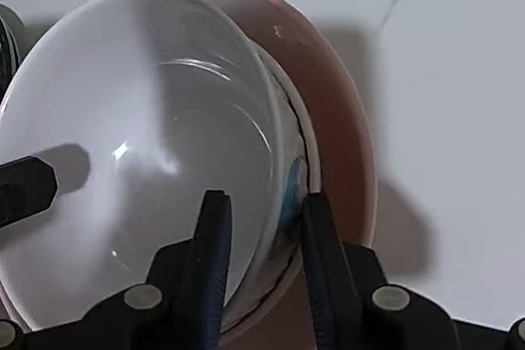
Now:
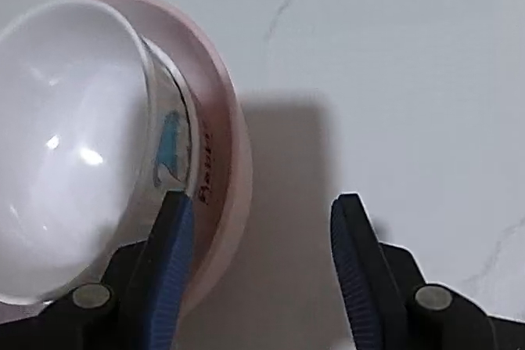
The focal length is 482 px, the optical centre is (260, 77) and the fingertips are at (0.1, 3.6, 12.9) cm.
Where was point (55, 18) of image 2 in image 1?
[136, 5]
